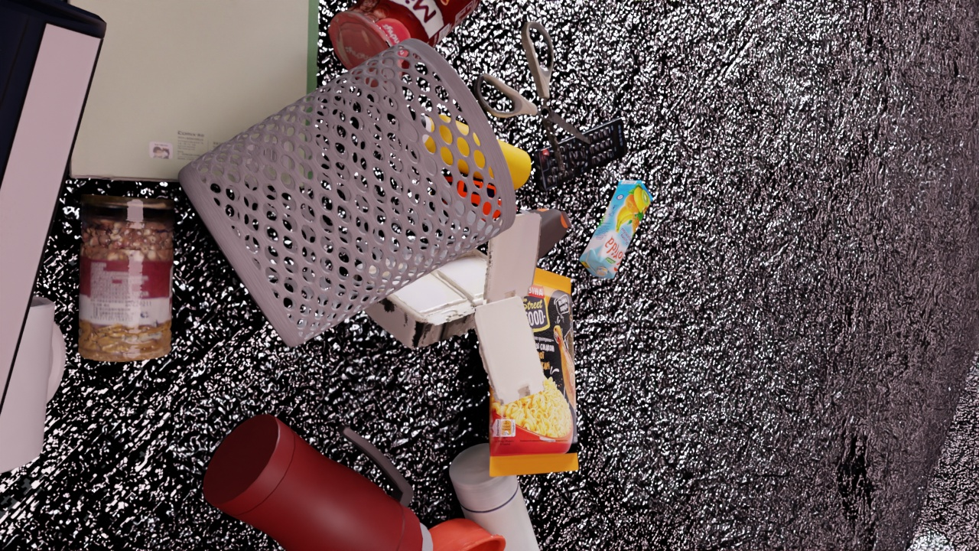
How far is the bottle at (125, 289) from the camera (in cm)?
46.7
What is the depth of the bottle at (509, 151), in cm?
67.0
